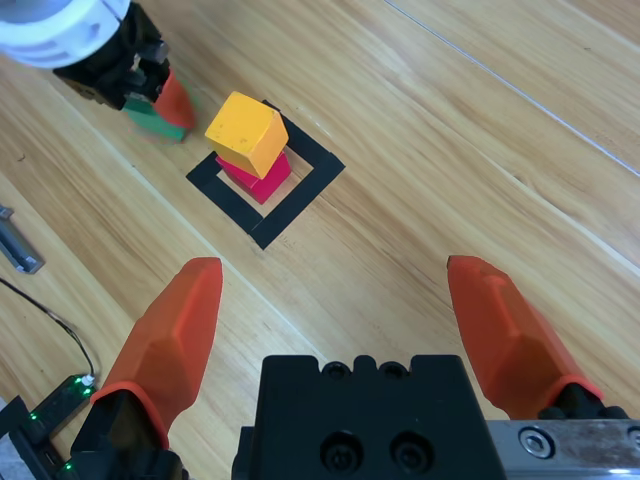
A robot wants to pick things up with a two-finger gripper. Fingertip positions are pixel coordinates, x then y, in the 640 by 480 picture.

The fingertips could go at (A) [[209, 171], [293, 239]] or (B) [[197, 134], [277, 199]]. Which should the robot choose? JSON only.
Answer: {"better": "B", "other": "slips"}

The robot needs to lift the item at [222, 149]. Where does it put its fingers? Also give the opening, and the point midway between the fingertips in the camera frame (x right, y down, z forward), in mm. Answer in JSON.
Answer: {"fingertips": [[215, 186], [284, 102]], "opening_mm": 86, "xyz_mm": [-53, -80, 301]}

